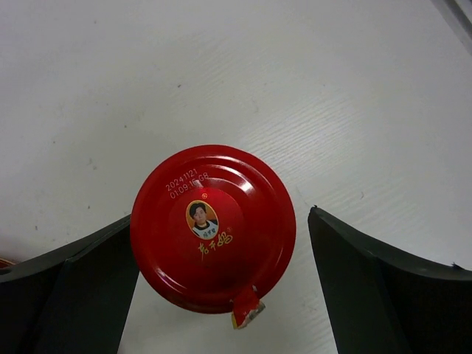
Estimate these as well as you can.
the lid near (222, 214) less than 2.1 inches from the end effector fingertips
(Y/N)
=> Y
